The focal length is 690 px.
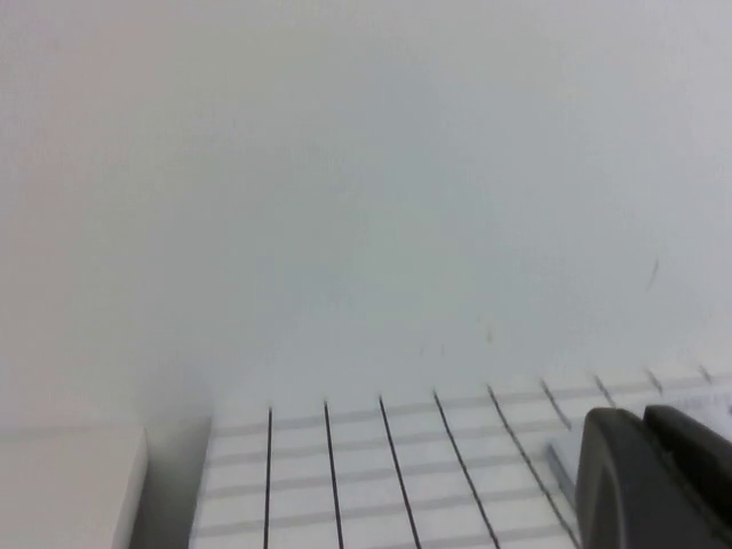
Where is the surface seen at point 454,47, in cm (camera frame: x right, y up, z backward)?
(7.0, 17.7, -52.0)

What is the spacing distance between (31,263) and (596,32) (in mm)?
469

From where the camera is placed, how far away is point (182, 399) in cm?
59.9

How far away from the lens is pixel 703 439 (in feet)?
0.317

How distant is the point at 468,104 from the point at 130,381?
1.177 feet

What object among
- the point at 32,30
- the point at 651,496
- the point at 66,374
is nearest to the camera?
the point at 651,496

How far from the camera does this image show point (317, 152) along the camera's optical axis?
21.13 inches

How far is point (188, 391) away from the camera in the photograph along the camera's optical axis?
59.7 cm

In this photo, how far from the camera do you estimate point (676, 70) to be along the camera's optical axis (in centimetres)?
54.8

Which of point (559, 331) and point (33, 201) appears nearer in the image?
point (33, 201)

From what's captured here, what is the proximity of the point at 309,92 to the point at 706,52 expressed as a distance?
0.312 metres

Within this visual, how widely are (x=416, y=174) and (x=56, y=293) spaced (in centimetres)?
30.1

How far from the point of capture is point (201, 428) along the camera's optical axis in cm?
61.1

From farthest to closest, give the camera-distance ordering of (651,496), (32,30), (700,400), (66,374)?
(66,374)
(700,400)
(32,30)
(651,496)

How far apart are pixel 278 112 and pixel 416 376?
0.260m

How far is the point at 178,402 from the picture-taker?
1.966 feet

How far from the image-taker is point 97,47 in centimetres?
49.0

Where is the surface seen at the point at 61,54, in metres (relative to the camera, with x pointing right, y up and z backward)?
(-0.211, 0.161, -0.489)

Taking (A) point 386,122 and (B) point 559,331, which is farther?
(B) point 559,331

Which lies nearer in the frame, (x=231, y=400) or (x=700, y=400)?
(x=700, y=400)

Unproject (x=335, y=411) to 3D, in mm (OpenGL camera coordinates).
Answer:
(-23, -113, -609)

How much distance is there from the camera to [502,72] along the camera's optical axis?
1.746ft

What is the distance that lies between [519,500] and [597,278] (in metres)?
0.222
